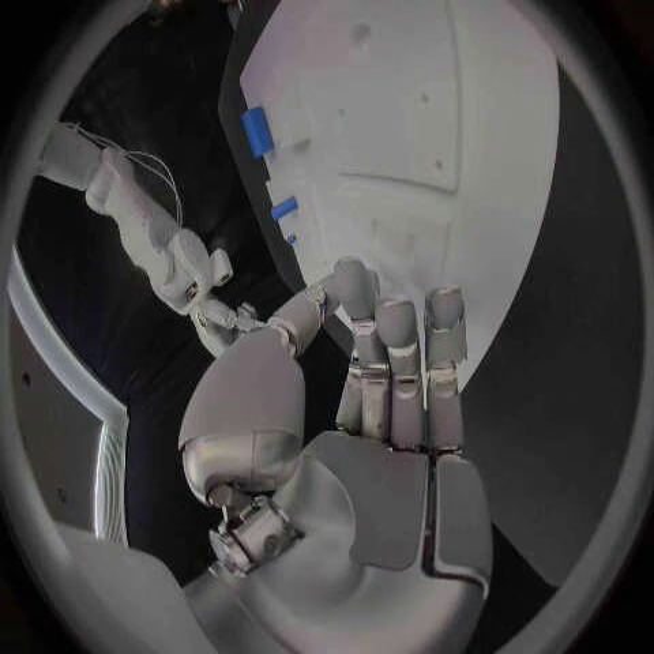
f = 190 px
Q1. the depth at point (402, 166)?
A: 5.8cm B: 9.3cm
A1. B

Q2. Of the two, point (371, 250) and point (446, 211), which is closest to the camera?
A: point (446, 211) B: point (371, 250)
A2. A

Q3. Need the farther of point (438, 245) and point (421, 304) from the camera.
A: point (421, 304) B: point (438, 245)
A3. A

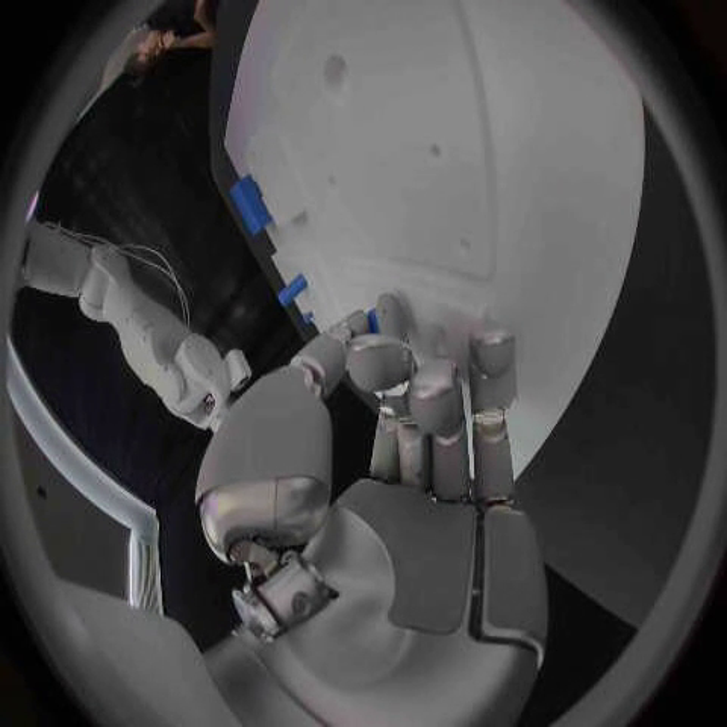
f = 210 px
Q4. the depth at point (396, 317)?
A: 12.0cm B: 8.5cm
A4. A

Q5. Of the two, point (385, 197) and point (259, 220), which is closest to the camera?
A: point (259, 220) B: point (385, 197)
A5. B

